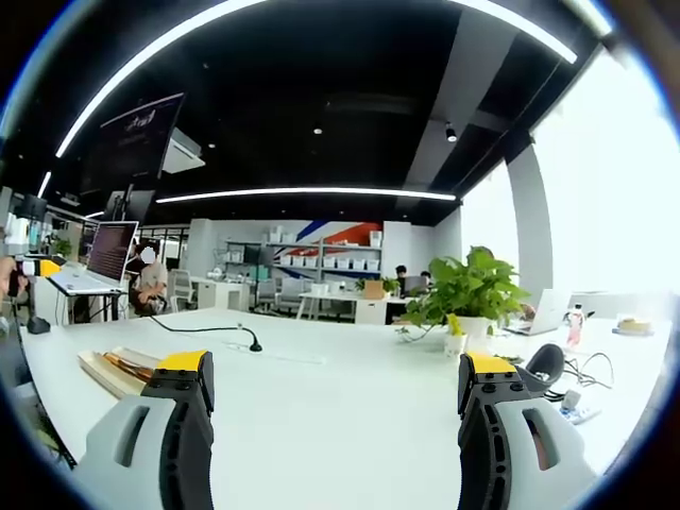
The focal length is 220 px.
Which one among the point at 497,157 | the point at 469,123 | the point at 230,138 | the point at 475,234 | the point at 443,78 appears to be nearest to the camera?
the point at 443,78

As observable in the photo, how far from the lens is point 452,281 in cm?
65.5

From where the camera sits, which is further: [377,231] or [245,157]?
[377,231]

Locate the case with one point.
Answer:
[112,368]

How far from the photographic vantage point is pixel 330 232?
5.520 meters

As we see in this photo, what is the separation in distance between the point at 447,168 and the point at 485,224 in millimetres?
1092

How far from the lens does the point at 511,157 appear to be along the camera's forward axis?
2.029 metres

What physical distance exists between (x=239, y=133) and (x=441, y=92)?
105.45 inches

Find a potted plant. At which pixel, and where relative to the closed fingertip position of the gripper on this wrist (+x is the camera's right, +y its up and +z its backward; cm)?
(468, 289), offset (39.4, -5.2, -47.5)

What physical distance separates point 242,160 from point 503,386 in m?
4.129

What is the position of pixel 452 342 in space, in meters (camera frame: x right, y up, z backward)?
(0.339, -0.259, -0.562)

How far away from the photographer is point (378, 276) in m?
5.059

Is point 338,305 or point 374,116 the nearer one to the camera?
point 374,116

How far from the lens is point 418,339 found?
2.738 ft

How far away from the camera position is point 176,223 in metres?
5.191

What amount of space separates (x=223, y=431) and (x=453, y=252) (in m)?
4.554

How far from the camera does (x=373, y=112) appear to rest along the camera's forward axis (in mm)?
2277

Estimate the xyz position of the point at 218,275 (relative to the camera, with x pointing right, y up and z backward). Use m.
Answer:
(-2.312, -0.407, -3.937)

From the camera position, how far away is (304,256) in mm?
5393
